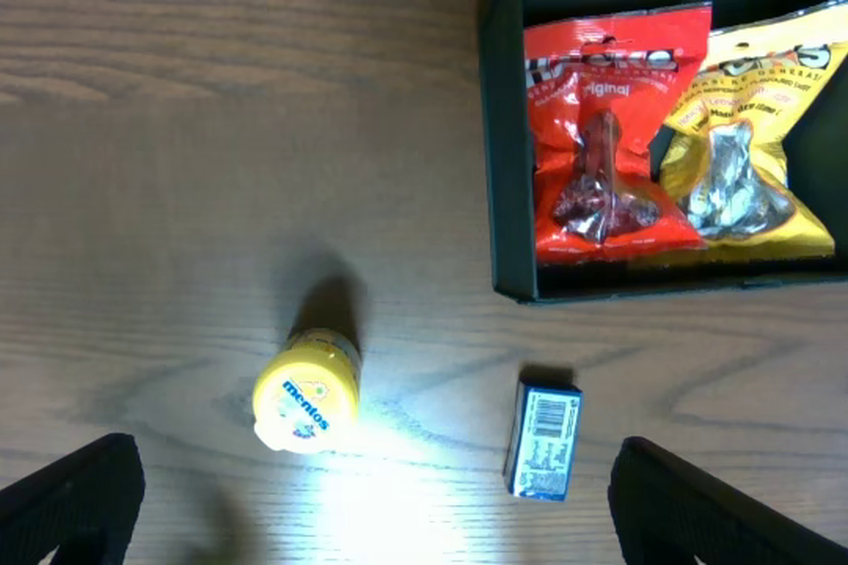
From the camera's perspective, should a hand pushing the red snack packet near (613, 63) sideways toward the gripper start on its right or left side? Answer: right
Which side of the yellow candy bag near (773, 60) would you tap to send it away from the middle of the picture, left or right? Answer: left
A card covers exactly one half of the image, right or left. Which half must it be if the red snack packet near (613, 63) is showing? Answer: left
